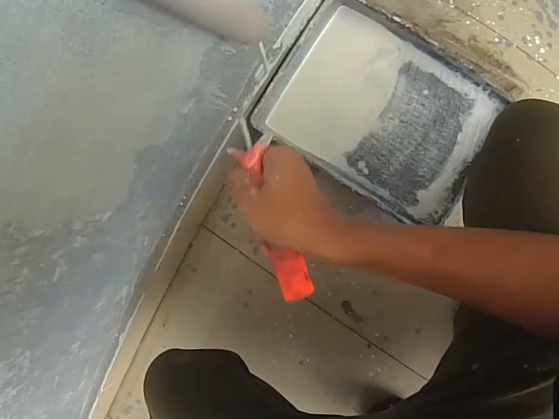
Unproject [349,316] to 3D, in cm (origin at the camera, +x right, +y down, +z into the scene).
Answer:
(12.5, 19.3, 73.7)

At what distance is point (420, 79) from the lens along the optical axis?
648 mm

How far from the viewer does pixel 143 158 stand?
0.522 m

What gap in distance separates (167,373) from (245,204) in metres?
0.388

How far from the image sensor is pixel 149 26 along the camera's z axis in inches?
15.04

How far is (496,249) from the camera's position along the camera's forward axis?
10.95 inches

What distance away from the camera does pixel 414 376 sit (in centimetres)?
71.6

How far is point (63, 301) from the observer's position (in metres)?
0.524

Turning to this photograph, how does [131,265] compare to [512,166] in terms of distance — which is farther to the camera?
[131,265]

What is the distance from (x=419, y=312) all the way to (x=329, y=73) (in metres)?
0.444

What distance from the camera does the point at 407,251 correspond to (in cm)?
31.1

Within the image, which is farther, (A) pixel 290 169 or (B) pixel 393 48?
(B) pixel 393 48

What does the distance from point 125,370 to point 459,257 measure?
2.680ft

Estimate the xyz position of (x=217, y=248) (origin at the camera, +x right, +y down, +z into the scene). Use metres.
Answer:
(-0.117, 0.072, 0.791)

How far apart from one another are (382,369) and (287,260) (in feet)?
1.515

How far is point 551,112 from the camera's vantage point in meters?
0.333

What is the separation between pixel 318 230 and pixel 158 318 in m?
0.619

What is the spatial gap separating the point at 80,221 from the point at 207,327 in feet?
1.390

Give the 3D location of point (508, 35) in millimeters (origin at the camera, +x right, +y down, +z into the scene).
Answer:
(396, -312, 615)

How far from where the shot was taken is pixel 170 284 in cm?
82.7
